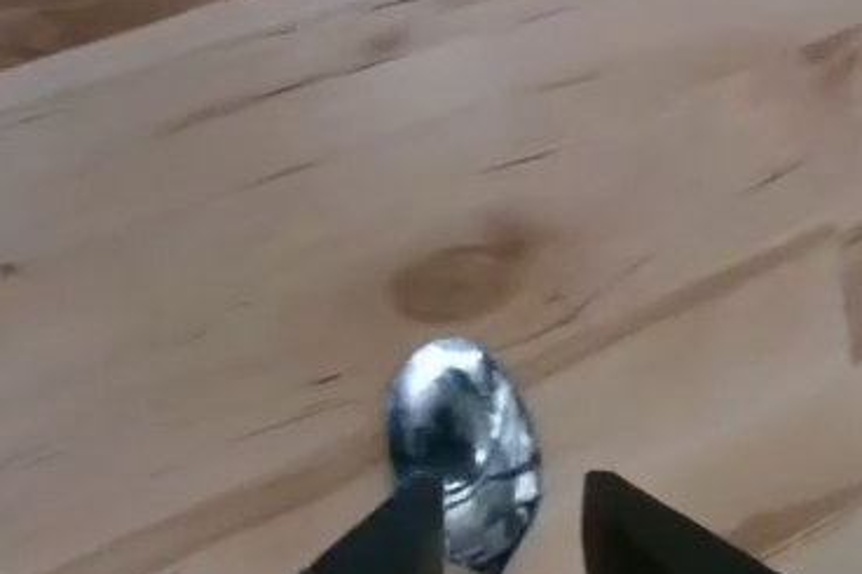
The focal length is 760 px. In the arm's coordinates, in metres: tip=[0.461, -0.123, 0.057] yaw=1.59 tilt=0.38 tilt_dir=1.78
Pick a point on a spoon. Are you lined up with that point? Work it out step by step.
Spoon: at (462, 441)
Where the gripper would land: (402, 397)
Error right in the image ≈ 0.012 m
Error up in the image ≈ -0.011 m
Image right, in the arm's axes = (cos(yaw), sin(yaw)) = (cos(1.59), sin(1.59)) = (-0.019, 1.000)
Image up, in the arm's axes = (-sin(yaw), cos(yaw)) = (-1.000, -0.019)
Move = error right × image right + error up × image up = 0.012 × (-0.019, 1.000) + (-0.011) × (-1.000, -0.019) = (0.011, 0.012) m
Goal = tip + move = (0.461, -0.123) + (0.011, 0.012) = (0.472, -0.111) m
Distance to move = √(0.011² + 0.012²) = 0.016 m
Lined up (within 0.02 m)? 0.016 < 0.02, so yes
